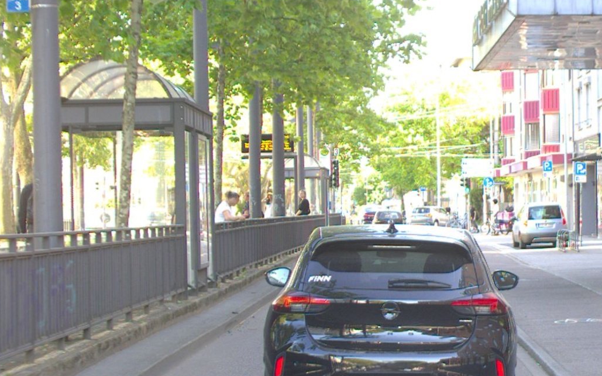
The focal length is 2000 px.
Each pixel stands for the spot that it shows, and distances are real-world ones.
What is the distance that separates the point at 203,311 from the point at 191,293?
51 centimetres

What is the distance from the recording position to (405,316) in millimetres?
12304

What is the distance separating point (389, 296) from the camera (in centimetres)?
1247

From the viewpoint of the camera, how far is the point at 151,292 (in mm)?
20966

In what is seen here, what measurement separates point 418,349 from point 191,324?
10.9 m

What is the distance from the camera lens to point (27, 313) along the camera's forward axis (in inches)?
563

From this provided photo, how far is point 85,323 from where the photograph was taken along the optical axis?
1688cm

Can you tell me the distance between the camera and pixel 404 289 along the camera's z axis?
12.5 metres

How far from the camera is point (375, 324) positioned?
12.5m

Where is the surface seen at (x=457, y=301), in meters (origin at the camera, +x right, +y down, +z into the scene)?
(0.98, 0.71, 12.49)

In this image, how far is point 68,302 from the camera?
16.0 meters

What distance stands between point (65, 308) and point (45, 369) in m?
1.04

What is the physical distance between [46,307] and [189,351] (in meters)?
4.31

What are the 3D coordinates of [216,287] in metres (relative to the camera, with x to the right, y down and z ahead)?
(-1.11, 1.29, 26.27)

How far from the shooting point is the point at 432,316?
40.6 ft

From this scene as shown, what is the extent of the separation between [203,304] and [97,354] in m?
8.05

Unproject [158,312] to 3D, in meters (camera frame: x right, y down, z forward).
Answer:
(-1.59, 1.38, 22.50)
